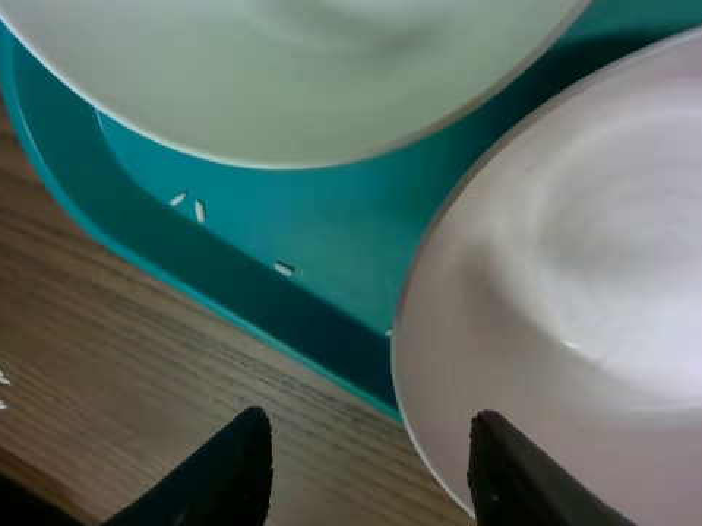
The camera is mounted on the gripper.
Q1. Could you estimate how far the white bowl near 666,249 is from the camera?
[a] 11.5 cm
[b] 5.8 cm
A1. [a] 11.5 cm

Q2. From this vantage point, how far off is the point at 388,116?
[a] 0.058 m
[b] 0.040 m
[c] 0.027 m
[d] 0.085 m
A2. [d] 0.085 m

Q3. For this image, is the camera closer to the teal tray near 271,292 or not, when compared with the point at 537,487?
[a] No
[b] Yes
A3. [a] No

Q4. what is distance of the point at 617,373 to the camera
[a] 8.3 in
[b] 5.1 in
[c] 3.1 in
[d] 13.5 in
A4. [b] 5.1 in

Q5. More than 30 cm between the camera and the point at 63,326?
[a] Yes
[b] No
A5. [b] No

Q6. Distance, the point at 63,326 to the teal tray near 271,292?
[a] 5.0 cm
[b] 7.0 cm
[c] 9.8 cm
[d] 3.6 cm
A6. [c] 9.8 cm

